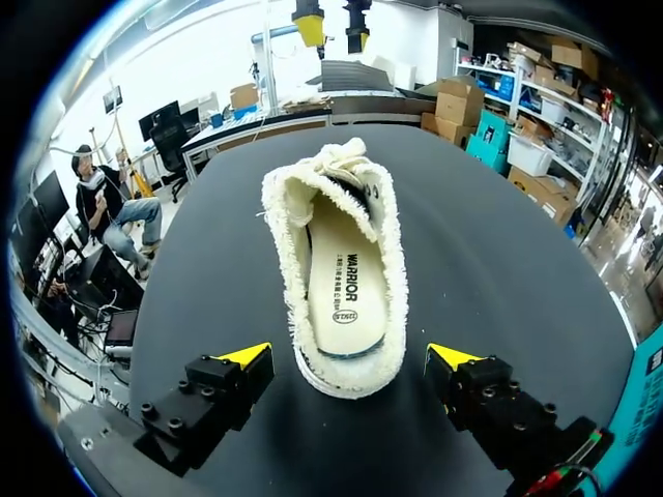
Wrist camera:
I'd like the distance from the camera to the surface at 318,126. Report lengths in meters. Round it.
1.15 m
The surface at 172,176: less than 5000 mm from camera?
yes
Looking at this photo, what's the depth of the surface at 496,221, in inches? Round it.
11 in
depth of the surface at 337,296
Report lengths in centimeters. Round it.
16 cm
